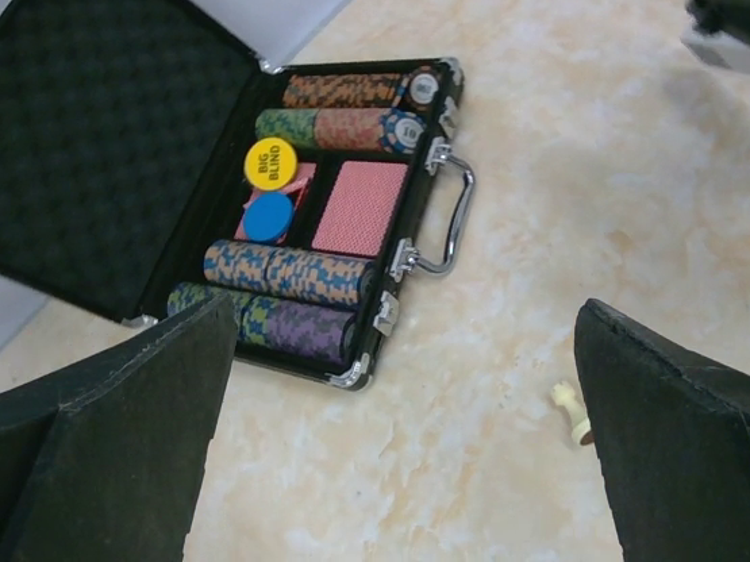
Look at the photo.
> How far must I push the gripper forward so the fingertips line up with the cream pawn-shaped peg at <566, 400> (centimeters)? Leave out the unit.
8.0
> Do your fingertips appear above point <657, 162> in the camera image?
no
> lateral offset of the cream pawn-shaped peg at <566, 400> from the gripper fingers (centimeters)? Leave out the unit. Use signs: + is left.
-10.7
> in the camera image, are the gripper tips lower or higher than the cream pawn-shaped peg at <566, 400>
higher
